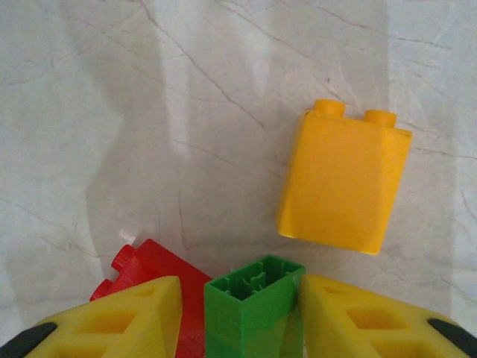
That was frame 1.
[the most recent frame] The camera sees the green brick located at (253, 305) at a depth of 80 millimeters.
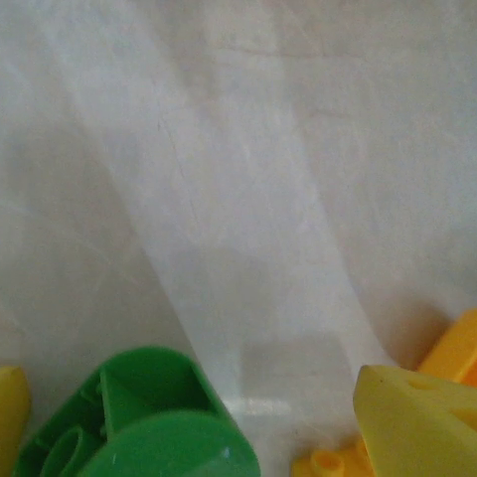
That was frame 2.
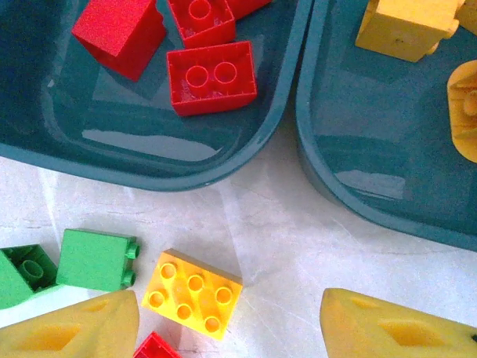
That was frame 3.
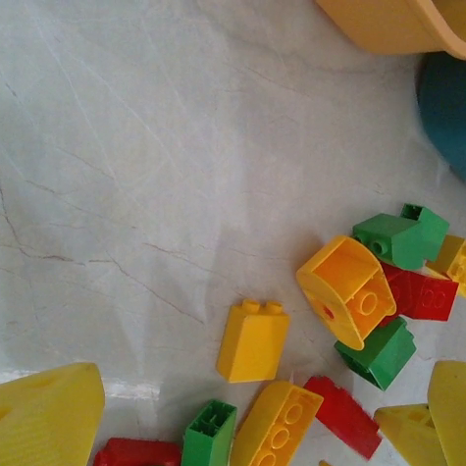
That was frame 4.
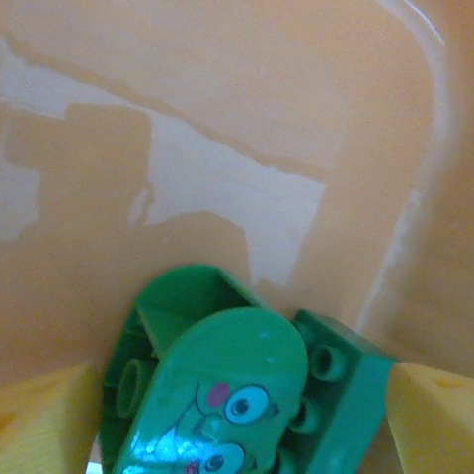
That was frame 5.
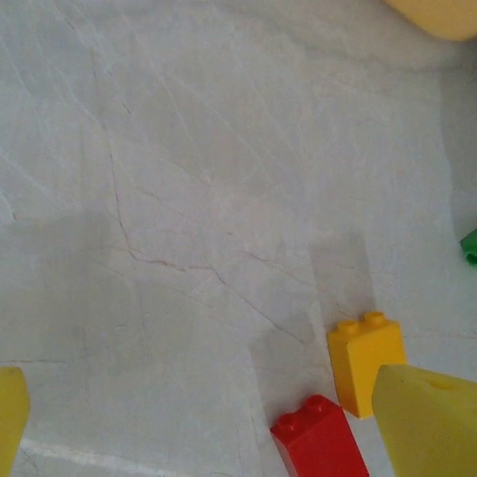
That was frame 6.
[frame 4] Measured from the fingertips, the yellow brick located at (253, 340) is 114 millimeters away.
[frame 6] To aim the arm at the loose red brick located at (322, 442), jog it 54 millimeters to the right and 83 millimeters down.
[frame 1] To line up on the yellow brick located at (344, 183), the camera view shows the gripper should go up.
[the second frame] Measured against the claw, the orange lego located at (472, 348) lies right.
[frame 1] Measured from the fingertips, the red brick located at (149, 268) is 32 millimeters away.
